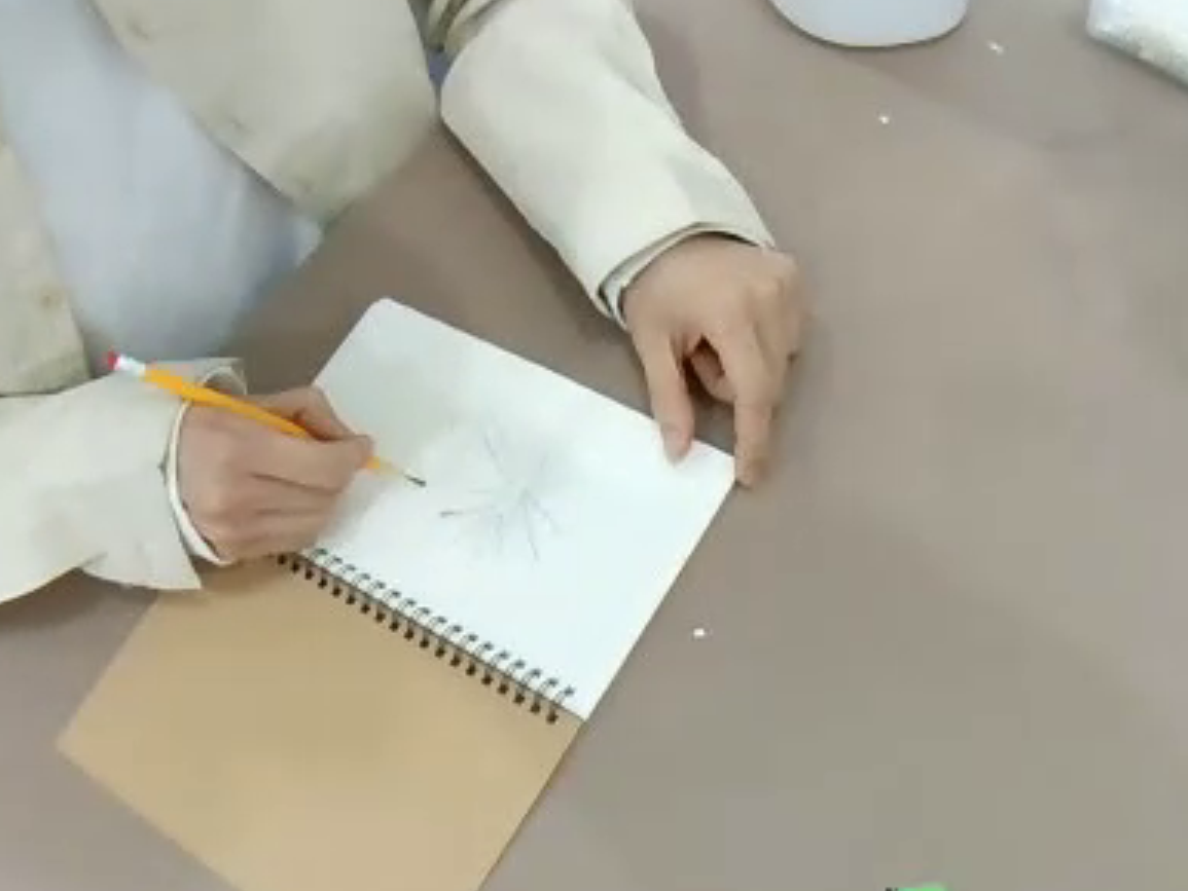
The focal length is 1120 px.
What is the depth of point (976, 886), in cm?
42.1
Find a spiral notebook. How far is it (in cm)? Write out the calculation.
Pixel: (344, 722)
Edge pixels: (227, 878), (561, 378)
Span in pixels = sqrt((561 - 227)^2 + (878 - 378)^2) = 601 px
Actual span ≈ 28.1 cm
Distance from the camera = focal length * actual span / span in pixels = 1120 * 28.1 / 601 = 52.4 cm
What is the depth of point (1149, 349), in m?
0.490
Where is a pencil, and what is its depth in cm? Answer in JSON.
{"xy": [158, 377], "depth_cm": 48.3}
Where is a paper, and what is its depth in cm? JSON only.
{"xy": [550, 531], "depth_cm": 50.5}
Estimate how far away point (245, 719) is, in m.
0.497
